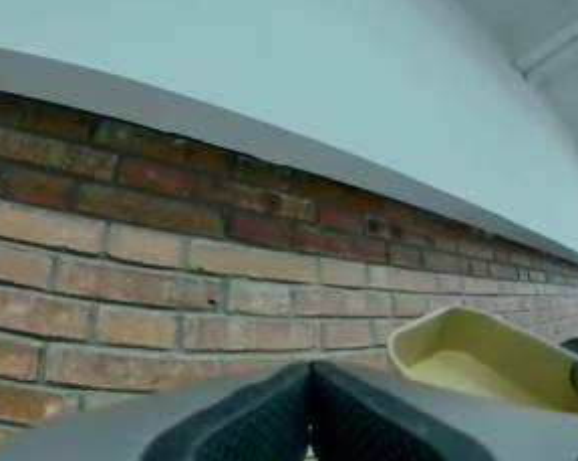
Next, the distance between the container at (490,355) and the spot at (107,143). Tell me briefly.
=> Close to 21.4 inches.
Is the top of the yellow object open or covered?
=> Open, with no cover
Camera distance of the container at (490,355)? Tell me briefly.
=> Somewhere near 7.8 inches.
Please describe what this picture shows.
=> The picture shows a dark gripper in front of a pale yellow open container on a grey surface, with a brick wall and a pale overhanging panel behind it.
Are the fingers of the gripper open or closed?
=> Closed, or very nearly so
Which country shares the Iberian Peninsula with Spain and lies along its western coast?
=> Portugal lies along the western coast of the Iberian Peninsula.
How long would a straight line from the spot at (184,43) to the spot at (307,93) be? Answer in a sentence.
=> I'd say 8.0 inches.
Camera distance of the spot at (107,143)? Tell me briefly.
=> Somewhere near 16.8 inches.
